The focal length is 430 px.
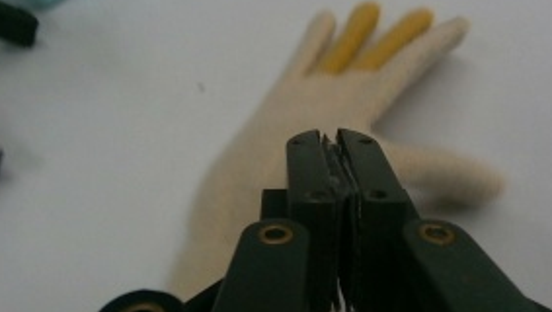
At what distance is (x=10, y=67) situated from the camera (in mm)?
253

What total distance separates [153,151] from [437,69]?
0.143 metres

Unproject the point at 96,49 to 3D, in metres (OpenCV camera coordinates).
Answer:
(-0.105, -0.063, 0.251)

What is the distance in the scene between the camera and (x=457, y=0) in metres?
0.226

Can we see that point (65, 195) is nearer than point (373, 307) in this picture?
No

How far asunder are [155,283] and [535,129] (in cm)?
16.9

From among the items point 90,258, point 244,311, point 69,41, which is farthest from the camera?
point 69,41

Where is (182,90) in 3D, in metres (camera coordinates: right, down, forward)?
(-0.049, -0.034, 0.222)

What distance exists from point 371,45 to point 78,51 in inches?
6.71

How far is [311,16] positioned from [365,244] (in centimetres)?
18.8

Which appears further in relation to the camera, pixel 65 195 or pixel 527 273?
pixel 65 195

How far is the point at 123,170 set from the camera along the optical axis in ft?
0.660

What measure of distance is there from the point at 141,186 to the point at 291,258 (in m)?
0.145

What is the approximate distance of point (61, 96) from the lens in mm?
233

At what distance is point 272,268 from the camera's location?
6.3 centimetres

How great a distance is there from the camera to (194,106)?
215 mm

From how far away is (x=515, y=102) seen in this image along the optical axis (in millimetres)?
184

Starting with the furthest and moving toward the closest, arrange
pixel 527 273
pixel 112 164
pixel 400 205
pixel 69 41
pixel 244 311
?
pixel 69 41 > pixel 112 164 > pixel 527 273 > pixel 400 205 > pixel 244 311

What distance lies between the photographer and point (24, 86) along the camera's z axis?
0.242m

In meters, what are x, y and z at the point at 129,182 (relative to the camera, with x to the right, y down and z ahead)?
(-0.067, 0.012, 0.197)

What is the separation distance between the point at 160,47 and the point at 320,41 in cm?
9.4

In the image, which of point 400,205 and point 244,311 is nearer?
point 244,311

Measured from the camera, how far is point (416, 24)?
197 millimetres
